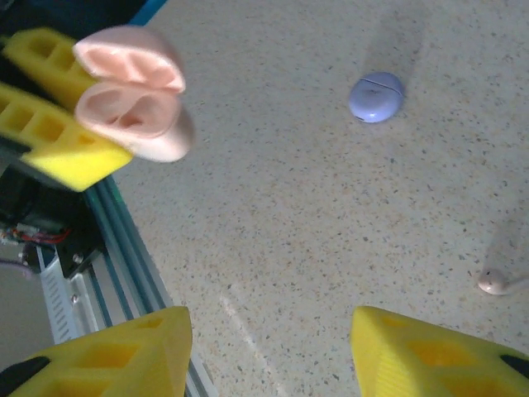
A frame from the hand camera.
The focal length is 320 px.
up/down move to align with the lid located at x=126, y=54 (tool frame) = 7 cm up.
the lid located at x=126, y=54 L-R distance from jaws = 5 cm to the left.
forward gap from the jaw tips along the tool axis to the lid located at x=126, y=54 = 6 cm.
